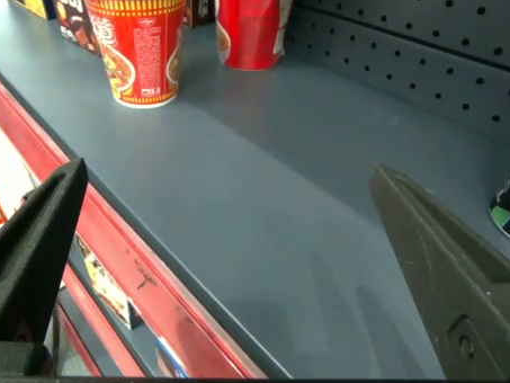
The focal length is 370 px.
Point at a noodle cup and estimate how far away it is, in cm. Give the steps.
Position in the image: (255, 2)
Edges: (216, 25), (285, 25)
Apparent size = 285 - 216 = 69 px
Real size ≈ 8.2 cm
Depth = focal length × real size / apparent size = 370 × 8.2 / 69 = 44.0 cm
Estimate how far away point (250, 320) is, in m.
0.225
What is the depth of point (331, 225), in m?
0.274
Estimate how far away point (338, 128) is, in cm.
36.7
